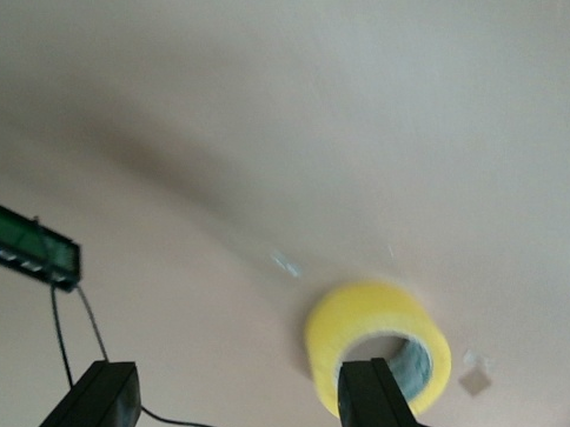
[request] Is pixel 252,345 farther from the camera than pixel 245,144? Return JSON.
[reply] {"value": true}
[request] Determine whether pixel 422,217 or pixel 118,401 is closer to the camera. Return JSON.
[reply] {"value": "pixel 118,401"}
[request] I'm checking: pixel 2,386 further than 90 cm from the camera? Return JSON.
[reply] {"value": false}
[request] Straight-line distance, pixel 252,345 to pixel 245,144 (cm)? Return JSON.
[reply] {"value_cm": 17.8}
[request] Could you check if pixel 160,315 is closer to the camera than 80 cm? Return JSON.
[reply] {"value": true}
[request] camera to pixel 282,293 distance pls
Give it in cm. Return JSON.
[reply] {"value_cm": 38.2}
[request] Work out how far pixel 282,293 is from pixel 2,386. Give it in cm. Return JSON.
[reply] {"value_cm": 25.7}
